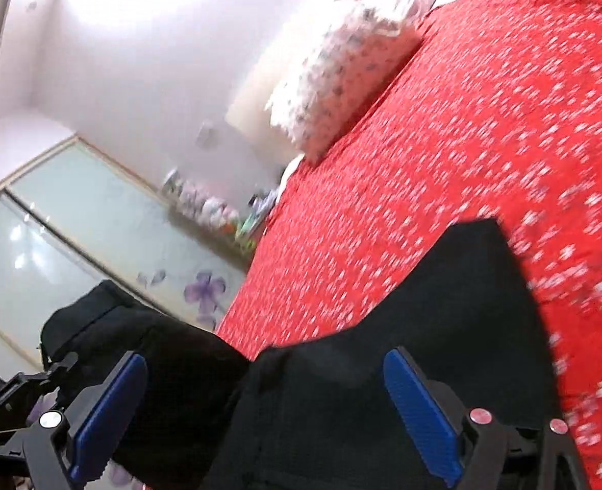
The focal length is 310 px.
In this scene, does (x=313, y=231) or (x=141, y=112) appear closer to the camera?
(x=313, y=231)

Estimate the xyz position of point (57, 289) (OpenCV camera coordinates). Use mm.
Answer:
(-1484, 249, 1505)

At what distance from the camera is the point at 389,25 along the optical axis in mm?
907

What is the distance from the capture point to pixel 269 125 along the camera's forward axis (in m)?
1.894

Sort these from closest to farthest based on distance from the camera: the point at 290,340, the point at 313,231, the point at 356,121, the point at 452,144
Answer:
the point at 452,144 < the point at 290,340 < the point at 313,231 < the point at 356,121

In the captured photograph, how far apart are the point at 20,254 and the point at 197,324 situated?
52.45 inches

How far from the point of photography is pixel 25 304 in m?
1.304

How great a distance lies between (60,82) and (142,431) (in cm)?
314.0

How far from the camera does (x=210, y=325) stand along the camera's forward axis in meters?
2.062

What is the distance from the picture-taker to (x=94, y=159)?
229.3 cm

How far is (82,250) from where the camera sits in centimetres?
176.8

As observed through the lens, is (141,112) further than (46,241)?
Yes

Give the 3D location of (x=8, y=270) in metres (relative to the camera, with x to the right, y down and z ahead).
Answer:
(-1.788, 0.116, 1.321)

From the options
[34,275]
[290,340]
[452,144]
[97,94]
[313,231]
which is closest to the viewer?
[452,144]

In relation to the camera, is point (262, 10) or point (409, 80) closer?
point (409, 80)

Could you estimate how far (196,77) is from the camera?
189.7cm

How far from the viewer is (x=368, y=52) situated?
0.972 m

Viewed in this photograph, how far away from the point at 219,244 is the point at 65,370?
7.817 ft

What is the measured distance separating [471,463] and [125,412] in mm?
102

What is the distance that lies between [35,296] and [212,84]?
1791 millimetres

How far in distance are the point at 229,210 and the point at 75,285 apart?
127.0 centimetres

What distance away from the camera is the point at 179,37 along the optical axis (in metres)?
1.729

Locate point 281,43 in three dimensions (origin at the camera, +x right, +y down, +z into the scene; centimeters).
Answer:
(-8.1, -119.7, 160.1)
